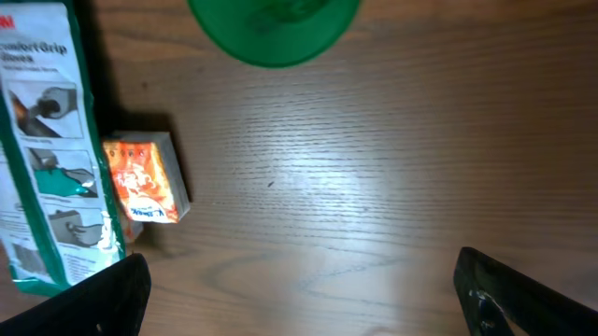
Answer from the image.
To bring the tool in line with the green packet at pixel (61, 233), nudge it left.
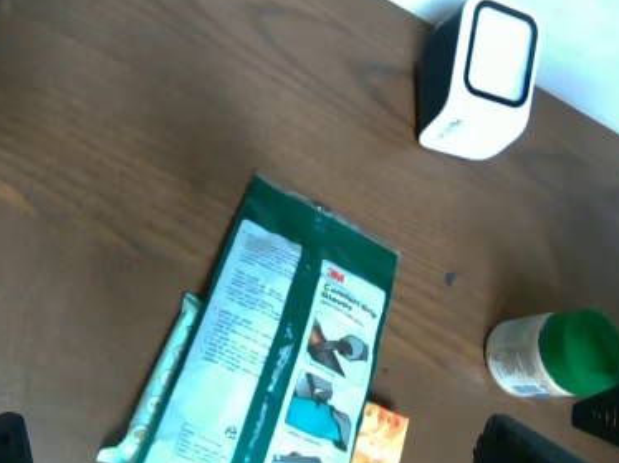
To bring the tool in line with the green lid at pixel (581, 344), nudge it right.
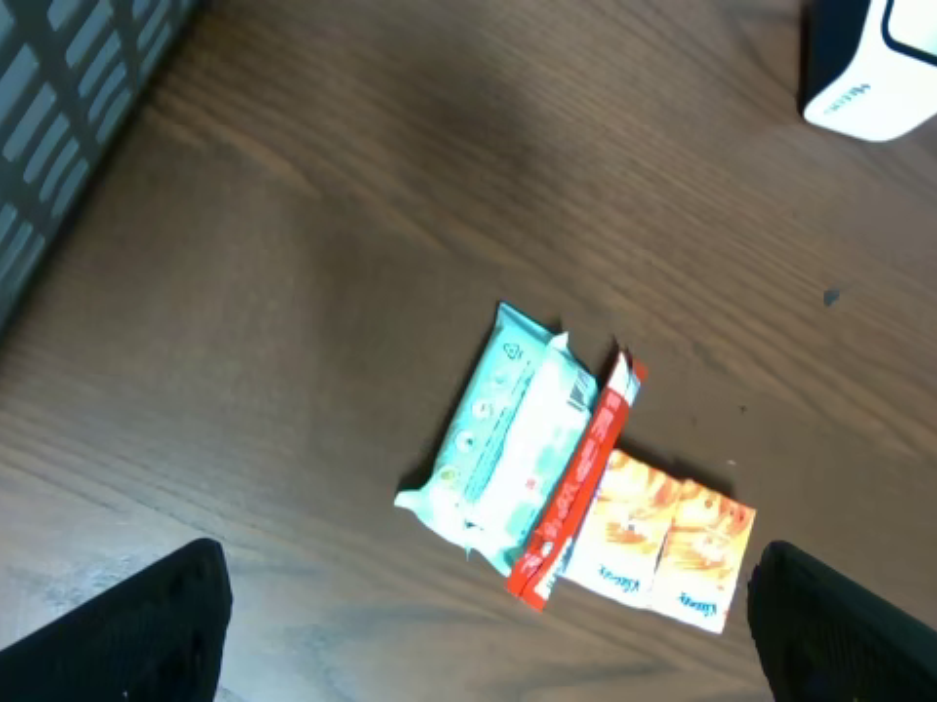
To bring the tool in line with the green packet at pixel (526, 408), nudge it right.
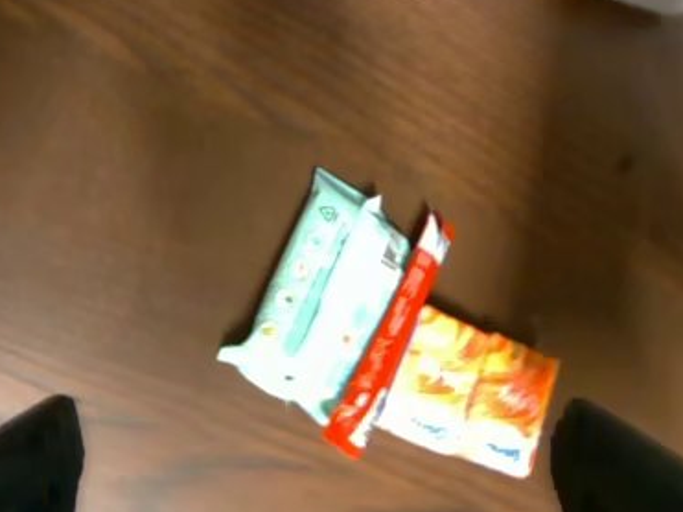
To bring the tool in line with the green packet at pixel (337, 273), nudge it right.
